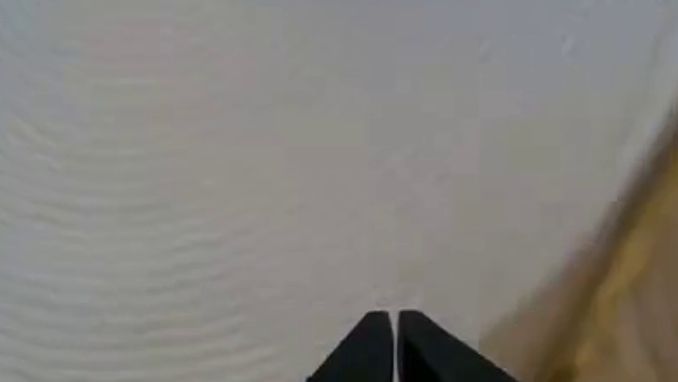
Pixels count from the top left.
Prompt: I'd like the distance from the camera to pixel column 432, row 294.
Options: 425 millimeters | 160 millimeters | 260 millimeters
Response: 160 millimeters

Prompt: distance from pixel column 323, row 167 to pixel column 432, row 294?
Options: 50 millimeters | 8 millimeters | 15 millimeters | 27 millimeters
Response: 50 millimeters

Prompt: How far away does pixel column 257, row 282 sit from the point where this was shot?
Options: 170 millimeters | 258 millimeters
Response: 170 millimeters

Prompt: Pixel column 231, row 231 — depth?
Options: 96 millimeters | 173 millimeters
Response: 173 millimeters

